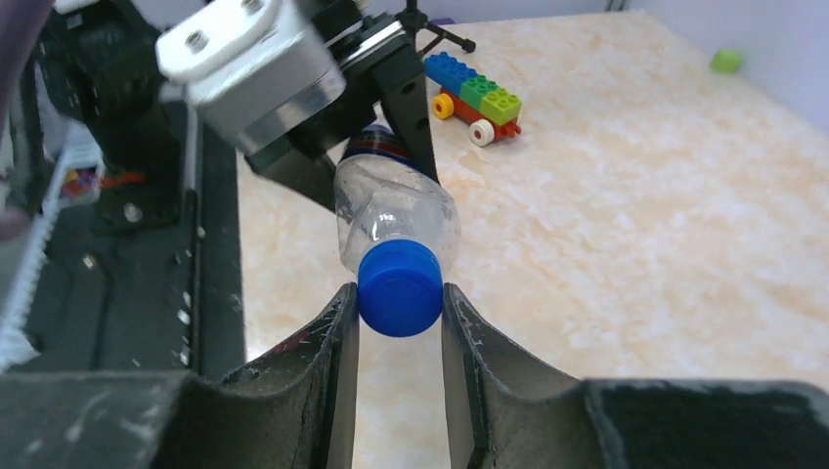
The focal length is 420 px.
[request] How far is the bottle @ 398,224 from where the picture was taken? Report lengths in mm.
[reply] 170 mm.
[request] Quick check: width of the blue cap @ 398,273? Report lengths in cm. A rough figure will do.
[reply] 3 cm.
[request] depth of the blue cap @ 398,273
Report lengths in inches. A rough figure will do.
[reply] 5 in.
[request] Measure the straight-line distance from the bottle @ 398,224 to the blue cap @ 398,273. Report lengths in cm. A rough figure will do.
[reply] 4 cm.
